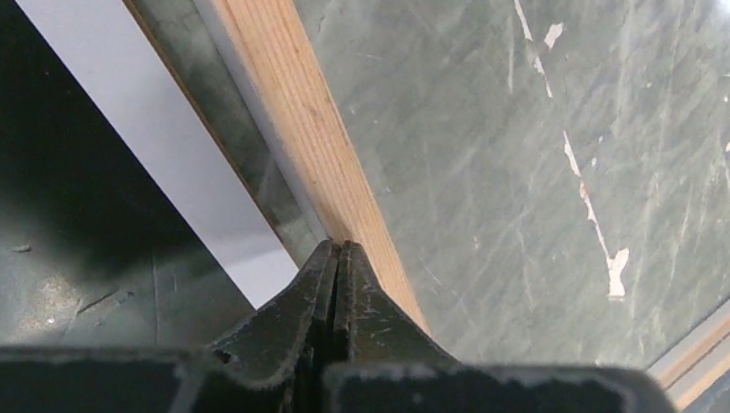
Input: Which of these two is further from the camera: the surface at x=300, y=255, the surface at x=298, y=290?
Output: The surface at x=300, y=255
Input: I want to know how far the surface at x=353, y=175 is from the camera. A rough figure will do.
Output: Approx. 15 centimetres
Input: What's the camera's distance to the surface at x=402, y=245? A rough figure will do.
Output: Approx. 19 centimetres
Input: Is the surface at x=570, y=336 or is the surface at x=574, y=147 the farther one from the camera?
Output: The surface at x=570, y=336
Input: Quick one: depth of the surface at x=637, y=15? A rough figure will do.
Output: Approx. 20 centimetres
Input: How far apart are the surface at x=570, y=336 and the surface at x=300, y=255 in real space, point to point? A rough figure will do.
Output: Approx. 16 centimetres
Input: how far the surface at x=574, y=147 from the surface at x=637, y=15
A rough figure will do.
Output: Approx. 5 centimetres
